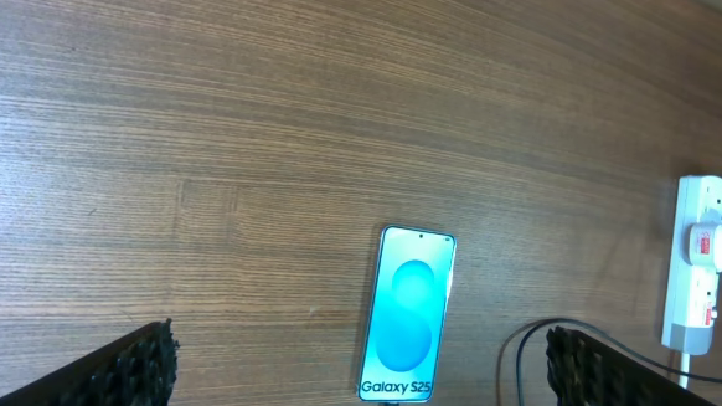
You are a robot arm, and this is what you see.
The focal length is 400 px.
> Pick the farther one: pixel x=351, y=183 or pixel x=624, y=61. Reply in plain English.
I think pixel x=624, y=61.
> Depth of pixel x=515, y=10 minus depth of pixel x=282, y=304? Reply in plain English.
Around 0.074 metres, I think.
> I need to know which is nearer the camera, pixel x=548, y=138 or pixel x=115, y=242. Reply in plain English.
It looks like pixel x=115, y=242 is nearer.
> Compute the depth of pixel x=628, y=37 in camera coordinates. Reply in plain English.
Roughly 0.439 metres from the viewpoint.
> From pixel x=624, y=61, how far is pixel x=115, y=242? Reply in plain English.
I'd say 0.522 metres.
